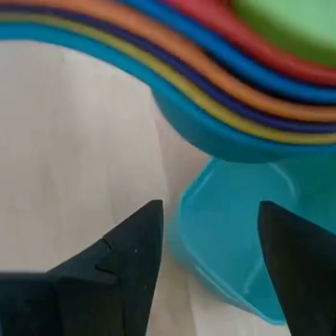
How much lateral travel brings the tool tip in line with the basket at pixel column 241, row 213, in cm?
4.1cm to the right
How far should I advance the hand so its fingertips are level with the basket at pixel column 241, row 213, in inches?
5.2in
